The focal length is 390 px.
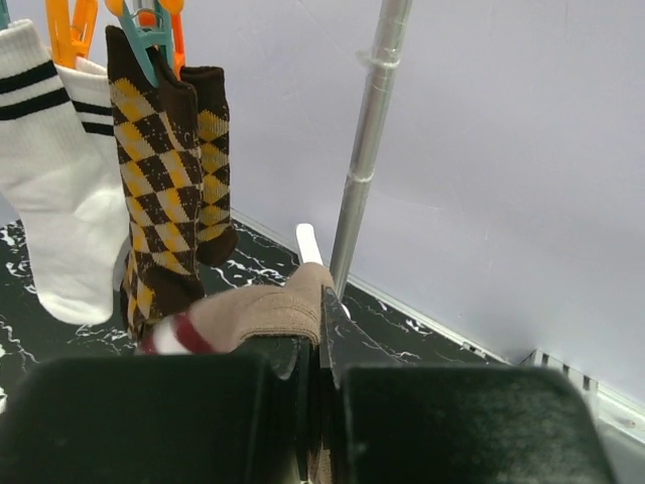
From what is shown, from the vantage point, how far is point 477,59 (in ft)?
1.353

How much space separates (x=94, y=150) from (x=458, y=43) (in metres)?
0.365

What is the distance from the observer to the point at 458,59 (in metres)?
0.421

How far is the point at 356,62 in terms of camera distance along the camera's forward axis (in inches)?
18.90

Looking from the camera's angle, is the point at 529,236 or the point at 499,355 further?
the point at 499,355

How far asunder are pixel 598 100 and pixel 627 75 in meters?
0.028

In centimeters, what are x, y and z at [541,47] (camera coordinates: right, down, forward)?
(21.3, -19.3, 37.9)

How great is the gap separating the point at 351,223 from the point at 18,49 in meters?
0.282

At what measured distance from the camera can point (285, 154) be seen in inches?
24.17

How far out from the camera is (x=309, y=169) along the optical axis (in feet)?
1.989

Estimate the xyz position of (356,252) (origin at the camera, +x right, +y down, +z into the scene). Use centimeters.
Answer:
(5.3, 1.1, 64.6)

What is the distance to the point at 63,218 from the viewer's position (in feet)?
0.936

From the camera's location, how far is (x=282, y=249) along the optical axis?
2.083 feet

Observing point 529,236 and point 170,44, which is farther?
point 529,236

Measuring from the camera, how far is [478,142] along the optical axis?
1.506 feet

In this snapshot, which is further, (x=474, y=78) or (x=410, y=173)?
(x=410, y=173)

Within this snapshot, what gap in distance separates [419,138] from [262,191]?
298 mm

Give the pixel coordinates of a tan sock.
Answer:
(264, 307)
